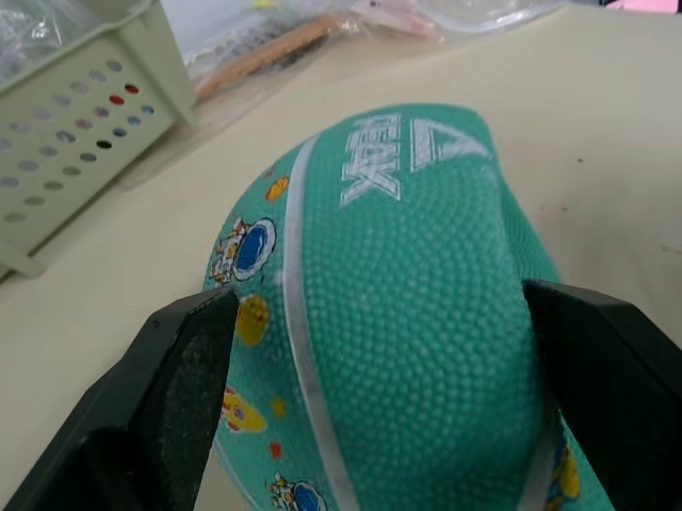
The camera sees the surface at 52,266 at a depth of 32.1 centimetres.
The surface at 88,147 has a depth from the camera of 32.6 centimetres.
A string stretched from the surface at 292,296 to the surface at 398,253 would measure 2.5 centimetres.
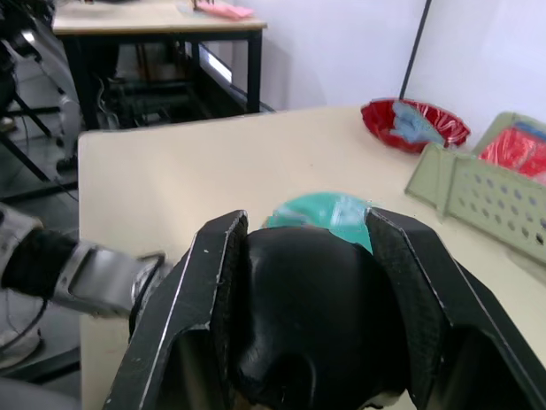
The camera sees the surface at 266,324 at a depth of 6.7 centimetres.
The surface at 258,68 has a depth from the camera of 145.5 centimetres.
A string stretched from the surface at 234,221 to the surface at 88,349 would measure 37.1 centimetres.
